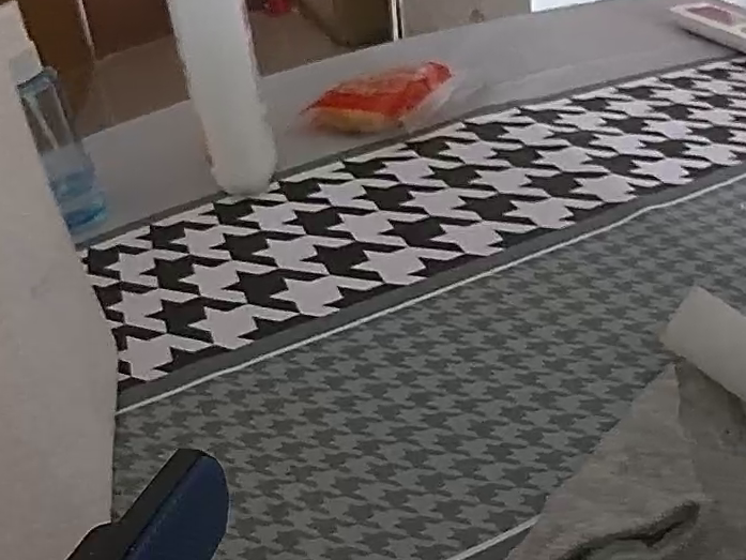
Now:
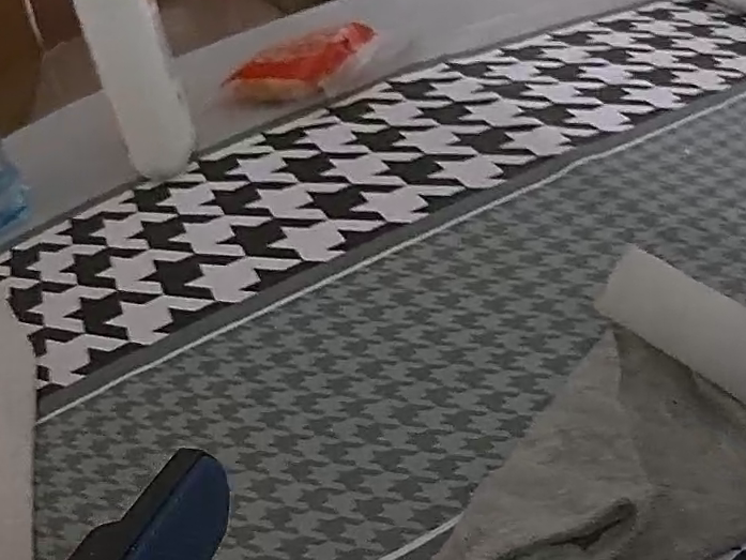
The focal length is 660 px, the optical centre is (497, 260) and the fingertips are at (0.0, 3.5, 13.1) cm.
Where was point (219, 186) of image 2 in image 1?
[301, 207]
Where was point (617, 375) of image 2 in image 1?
[677, 403]
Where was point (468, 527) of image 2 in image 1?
[547, 524]
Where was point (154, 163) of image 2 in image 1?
[237, 179]
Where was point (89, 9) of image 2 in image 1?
[186, 26]
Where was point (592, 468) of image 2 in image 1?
[655, 481]
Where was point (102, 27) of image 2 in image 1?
[198, 44]
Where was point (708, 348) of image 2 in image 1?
out of view
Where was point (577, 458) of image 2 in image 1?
[642, 472]
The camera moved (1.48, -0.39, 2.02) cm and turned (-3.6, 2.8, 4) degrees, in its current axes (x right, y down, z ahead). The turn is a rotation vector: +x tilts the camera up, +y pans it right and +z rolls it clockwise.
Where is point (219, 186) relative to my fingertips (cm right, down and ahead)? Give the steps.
In image 1: (301, 207)
Lens distortion: too large to triangulate
Estimated depth ≈ 27.8 cm
Right of the camera ≈ -12.5 cm
Down from the camera ≈ -3.3 cm
Offset = (right, down, depth) - fingertips = (-12.5, -3.3, 27.8) - (0.0, 3.5, 13.1) = (-12.5, -6.8, 14.7) cm
If I closed now, would that point be between the fingertips? no
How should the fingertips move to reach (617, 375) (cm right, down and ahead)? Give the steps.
In image 1: (677, 403)
Lens distortion: too large to triangulate
Estimated depth ≈ 17.8 cm
Right of the camera = (x - centre x) * depth / focal length = (617 - 497) * 17.8 / 660 = 3.2 cm
Down from the camera = (y - centre y) * depth / focal length = (375 - 260) * 17.8 / 660 = 3.1 cm
Offset = (right, down, depth) - fingertips = (3.2, 3.1, 17.8) - (0.0, 3.5, 13.1) = (3.2, -0.4, 4.7) cm
If I closed now, would that point be between the fingertips? no
